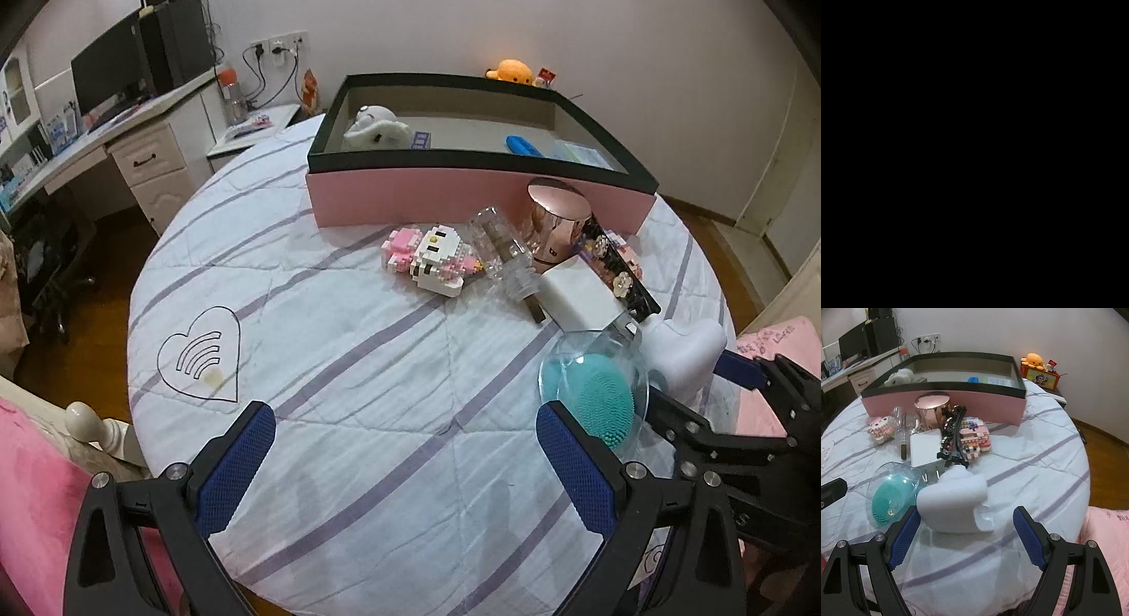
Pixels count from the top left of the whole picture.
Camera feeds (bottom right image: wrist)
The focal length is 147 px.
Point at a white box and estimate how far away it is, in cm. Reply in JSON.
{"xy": [925, 445], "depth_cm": 15.7}
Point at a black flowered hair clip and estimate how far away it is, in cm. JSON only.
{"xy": [951, 433], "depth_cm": 15.0}
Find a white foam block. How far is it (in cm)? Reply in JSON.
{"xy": [953, 500], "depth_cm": 8.7}
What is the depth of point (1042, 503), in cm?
13.3
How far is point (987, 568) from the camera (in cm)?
10.2
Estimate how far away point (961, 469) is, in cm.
12.5
